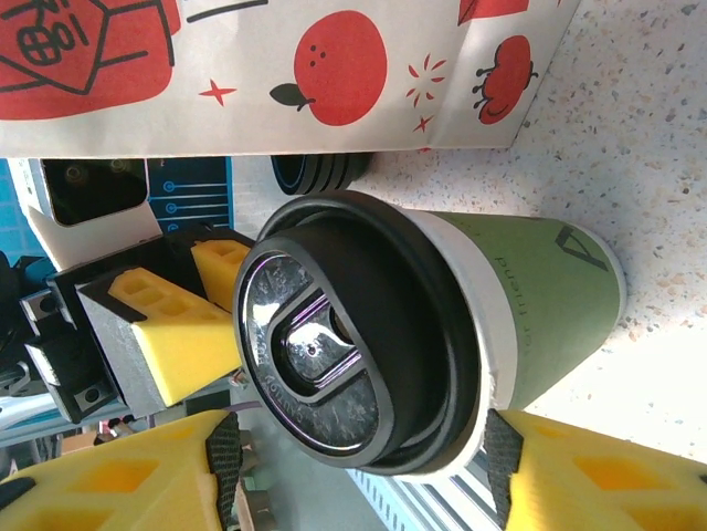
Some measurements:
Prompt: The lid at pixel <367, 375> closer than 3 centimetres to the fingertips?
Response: Yes

